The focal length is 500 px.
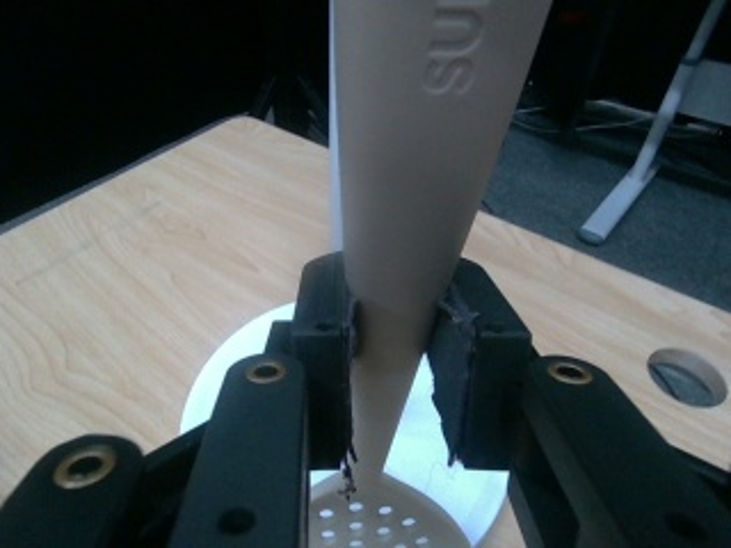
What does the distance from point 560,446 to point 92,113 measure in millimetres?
1558

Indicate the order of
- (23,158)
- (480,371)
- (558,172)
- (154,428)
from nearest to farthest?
(480,371)
(154,428)
(23,158)
(558,172)

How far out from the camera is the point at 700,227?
140.8cm

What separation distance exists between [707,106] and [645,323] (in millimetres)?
1272

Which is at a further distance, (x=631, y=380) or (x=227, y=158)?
(x=227, y=158)

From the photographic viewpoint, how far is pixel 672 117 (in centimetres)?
138.9

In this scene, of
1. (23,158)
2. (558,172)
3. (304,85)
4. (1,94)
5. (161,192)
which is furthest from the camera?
(558,172)

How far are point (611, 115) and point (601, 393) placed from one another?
2.05 m

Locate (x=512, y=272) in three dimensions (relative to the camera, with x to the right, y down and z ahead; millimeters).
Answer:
(125, -1, 431)

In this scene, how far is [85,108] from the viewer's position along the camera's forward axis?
1.30 m

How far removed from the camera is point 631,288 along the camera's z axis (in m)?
0.42

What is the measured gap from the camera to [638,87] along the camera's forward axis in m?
1.83

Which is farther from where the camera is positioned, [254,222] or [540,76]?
[540,76]

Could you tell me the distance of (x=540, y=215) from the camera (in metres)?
1.46

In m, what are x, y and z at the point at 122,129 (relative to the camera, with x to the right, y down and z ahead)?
(-0.716, -0.427, 1.415)

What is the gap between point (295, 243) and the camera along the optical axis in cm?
45.8

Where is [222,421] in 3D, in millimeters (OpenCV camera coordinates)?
(-18, 19, 61)

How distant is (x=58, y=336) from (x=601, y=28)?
5.341 feet

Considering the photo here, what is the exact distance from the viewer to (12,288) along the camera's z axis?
0.41 m

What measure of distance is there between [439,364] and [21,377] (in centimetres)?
36.9

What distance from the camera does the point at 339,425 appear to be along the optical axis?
0.266ft

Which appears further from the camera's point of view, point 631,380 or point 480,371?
point 631,380

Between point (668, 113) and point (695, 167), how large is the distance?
34.9 centimetres
